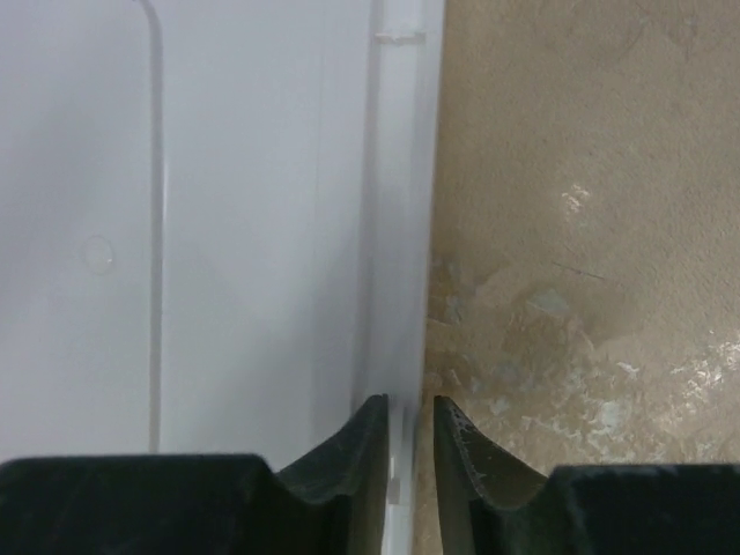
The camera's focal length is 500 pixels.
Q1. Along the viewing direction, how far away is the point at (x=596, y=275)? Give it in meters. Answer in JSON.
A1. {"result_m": 0.142}

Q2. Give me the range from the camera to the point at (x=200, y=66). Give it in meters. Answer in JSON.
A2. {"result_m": 0.160}

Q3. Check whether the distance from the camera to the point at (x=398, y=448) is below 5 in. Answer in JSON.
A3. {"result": false}

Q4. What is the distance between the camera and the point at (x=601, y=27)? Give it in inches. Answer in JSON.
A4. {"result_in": 5.3}

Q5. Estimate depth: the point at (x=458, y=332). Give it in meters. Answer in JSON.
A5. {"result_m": 0.154}

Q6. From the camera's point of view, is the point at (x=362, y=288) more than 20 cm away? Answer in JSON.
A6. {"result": false}

